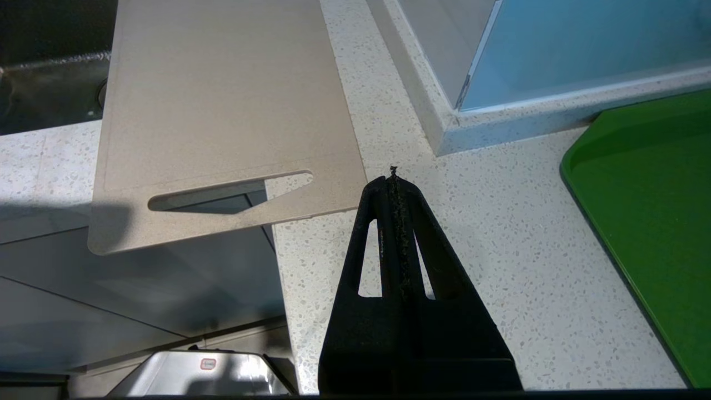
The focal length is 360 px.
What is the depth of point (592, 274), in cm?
31.7
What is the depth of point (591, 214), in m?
0.34
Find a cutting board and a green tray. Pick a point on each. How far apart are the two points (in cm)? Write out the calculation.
Cutting board: pixel (225, 111), depth ≈ 38.9 cm
Green tray: pixel (635, 167), depth ≈ 37.1 cm
Offset in the image plane ≈ 43.7 cm
Depth offset = 38.9 - 37.1 = 1.8 cm
Straight-line distance = √(offset in the image plane² + depth offset²) = √(43.7² + 1.8²) = 43.7 cm
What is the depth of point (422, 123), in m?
0.38
